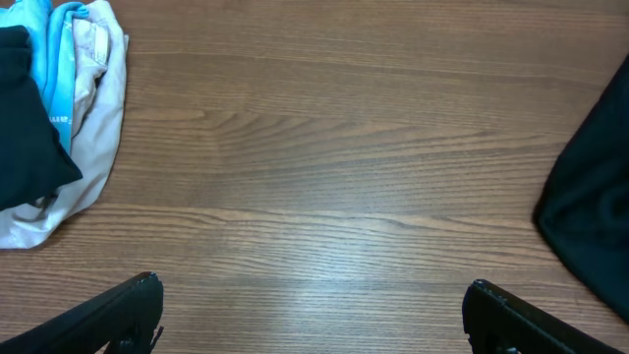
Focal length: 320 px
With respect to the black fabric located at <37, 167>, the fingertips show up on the right side of the frame.
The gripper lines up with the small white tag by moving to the left.
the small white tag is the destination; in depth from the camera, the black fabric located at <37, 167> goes farther
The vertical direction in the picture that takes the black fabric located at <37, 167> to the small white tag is up.
